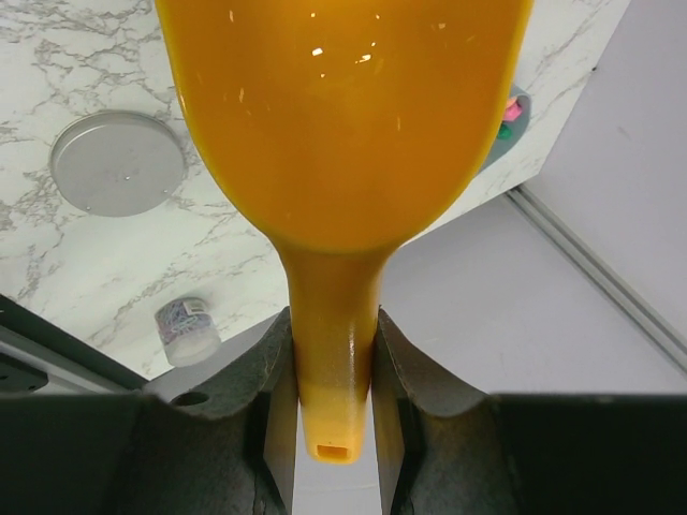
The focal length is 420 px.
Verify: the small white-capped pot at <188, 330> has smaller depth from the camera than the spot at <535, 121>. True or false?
True
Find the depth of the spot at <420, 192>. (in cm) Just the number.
8.3
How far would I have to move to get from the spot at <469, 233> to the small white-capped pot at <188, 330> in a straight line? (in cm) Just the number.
50.9
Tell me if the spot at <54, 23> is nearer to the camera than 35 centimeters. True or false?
True
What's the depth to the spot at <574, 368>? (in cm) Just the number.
62.4
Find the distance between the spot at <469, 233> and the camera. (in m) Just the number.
0.749
